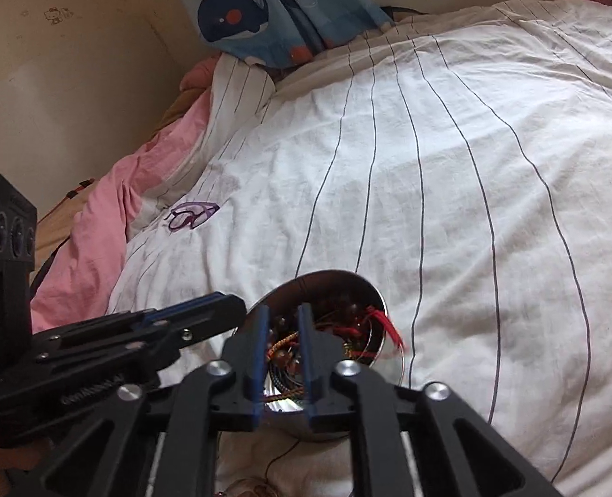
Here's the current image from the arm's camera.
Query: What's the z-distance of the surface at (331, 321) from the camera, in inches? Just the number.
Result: 7.3
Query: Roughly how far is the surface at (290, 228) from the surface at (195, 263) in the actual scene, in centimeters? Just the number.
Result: 12.1
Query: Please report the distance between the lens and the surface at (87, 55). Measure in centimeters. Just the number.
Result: 63.9
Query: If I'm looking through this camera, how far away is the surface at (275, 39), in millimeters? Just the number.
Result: 686
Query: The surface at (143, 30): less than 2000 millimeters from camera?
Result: yes
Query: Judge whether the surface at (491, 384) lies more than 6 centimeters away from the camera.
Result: yes
